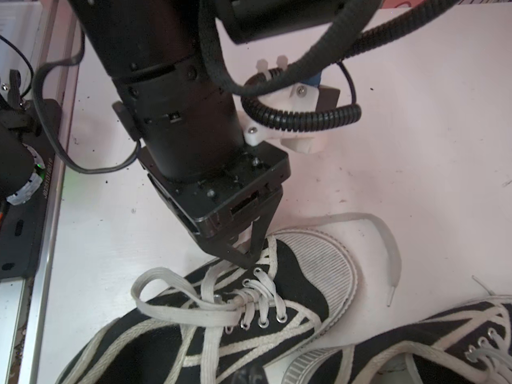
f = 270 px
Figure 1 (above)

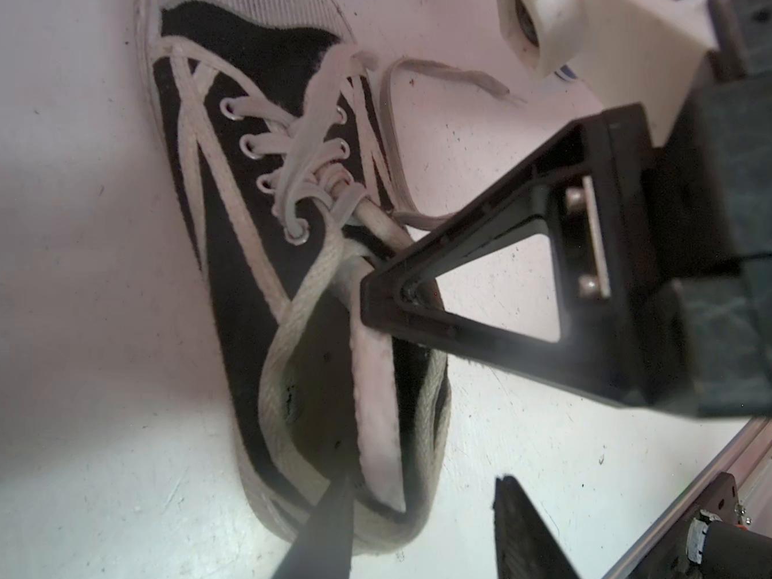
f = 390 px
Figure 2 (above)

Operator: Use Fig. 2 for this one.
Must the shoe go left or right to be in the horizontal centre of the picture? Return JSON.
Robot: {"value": "right"}
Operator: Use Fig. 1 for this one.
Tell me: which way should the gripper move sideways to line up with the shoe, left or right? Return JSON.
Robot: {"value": "left"}
